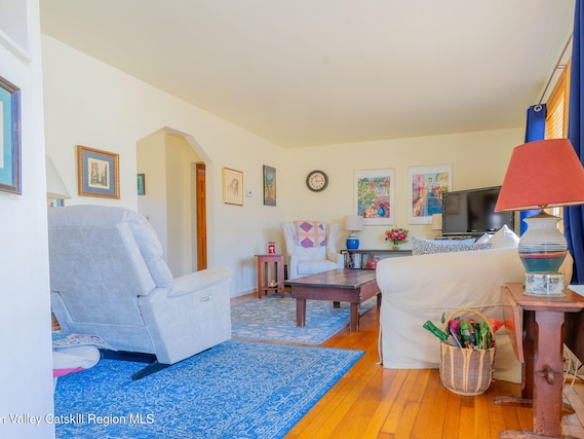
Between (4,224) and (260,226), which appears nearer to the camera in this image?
(4,224)

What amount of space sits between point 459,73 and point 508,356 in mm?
2623

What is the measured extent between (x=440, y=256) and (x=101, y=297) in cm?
205

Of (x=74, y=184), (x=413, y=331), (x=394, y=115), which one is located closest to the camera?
(x=413, y=331)

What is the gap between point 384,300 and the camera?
98.8 inches

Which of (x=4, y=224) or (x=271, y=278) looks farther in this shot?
(x=271, y=278)

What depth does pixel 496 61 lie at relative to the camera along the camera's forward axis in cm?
341

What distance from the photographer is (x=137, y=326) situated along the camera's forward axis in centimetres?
227

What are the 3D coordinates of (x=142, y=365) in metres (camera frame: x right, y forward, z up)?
(-0.98, 2.53, -0.96)

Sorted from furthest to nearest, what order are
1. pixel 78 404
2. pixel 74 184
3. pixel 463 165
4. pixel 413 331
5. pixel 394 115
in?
pixel 463 165 → pixel 394 115 → pixel 74 184 → pixel 413 331 → pixel 78 404

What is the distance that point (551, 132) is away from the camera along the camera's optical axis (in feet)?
13.2

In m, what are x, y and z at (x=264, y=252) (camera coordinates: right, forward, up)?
(-0.45, 6.22, -0.53)

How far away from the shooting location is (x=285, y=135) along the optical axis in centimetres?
600

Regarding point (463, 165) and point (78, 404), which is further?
point (463, 165)

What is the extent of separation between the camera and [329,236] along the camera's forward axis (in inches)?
233

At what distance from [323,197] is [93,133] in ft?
13.7

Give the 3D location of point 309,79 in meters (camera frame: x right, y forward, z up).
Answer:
(0.17, 3.74, 1.35)

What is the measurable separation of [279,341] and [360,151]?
4.28 meters

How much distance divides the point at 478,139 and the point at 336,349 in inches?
177

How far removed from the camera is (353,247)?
6.29 meters

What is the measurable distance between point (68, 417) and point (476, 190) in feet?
17.1

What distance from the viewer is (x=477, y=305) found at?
2.30 m

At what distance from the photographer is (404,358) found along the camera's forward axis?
243cm
